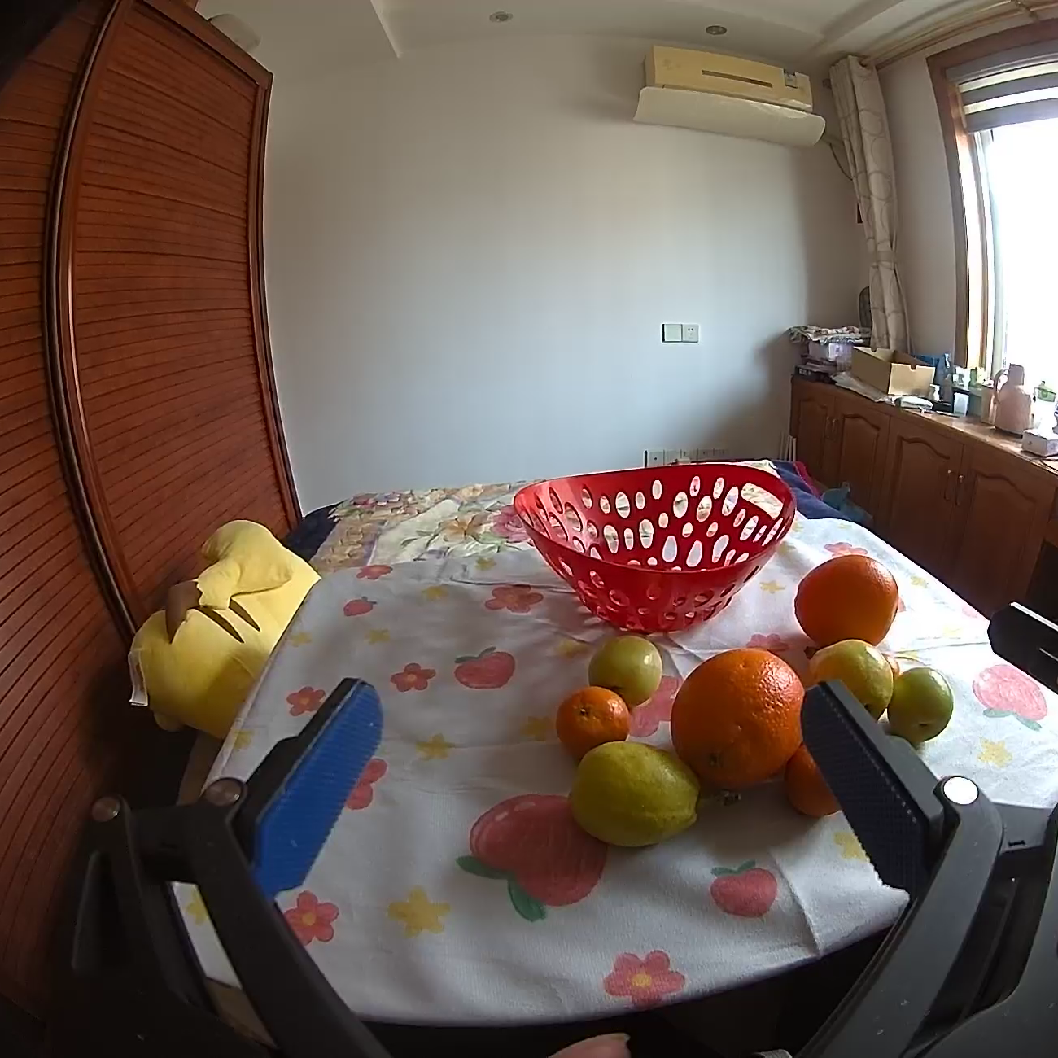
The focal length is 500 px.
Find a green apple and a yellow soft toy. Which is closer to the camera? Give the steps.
Green apple: at (627, 662), depth ≈ 32.1 cm
Yellow soft toy: at (198, 655), depth ≈ 45.7 cm
Comparison: 32.1 < 45.7
Closer: green apple
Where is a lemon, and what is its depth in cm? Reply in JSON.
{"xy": [631, 795], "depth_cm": 21.7}
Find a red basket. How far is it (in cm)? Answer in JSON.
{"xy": [654, 548], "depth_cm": 53.1}
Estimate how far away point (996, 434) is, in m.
1.22
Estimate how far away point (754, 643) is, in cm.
39.8
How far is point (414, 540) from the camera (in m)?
1.19
